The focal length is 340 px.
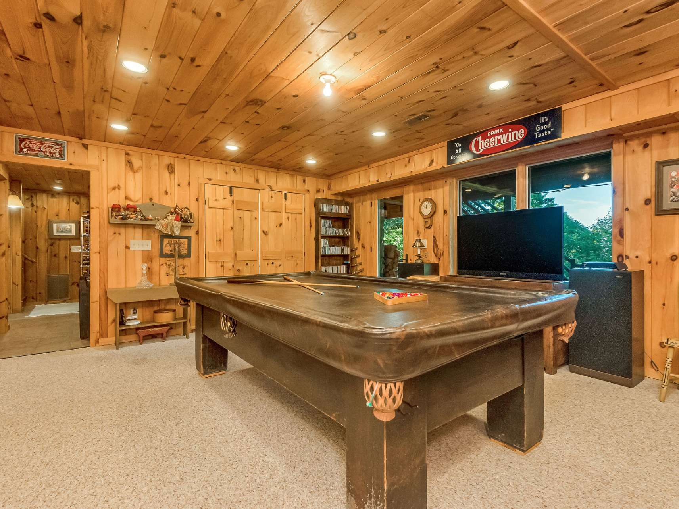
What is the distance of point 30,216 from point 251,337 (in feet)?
25.8

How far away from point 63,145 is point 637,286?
19.2 feet

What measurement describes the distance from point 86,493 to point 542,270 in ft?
11.5

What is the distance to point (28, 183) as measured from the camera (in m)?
6.57

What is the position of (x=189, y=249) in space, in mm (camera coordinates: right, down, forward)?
(-2019, -64, 4712)

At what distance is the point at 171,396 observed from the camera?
2600 millimetres

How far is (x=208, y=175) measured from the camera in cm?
486

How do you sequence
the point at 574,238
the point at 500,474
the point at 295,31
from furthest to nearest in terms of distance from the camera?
the point at 574,238, the point at 295,31, the point at 500,474

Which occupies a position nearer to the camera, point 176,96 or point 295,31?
point 295,31

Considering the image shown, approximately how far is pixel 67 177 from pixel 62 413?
485cm

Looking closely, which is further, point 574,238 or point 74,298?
point 74,298

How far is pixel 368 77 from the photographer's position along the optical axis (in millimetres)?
2545

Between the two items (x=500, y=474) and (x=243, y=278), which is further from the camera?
(x=243, y=278)

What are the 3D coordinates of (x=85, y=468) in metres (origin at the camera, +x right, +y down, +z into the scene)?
(-1.25, 1.06, 1.75)

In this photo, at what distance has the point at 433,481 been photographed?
1560 mm

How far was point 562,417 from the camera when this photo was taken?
83.6 inches

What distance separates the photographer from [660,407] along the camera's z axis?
2227 mm

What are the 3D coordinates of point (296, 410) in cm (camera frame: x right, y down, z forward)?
(-29, 106, 234)

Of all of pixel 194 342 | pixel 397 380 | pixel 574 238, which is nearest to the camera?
pixel 397 380

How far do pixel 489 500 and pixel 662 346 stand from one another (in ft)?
7.78

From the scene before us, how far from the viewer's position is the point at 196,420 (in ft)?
7.26

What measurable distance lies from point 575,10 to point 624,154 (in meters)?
1.66

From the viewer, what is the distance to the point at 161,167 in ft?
15.0
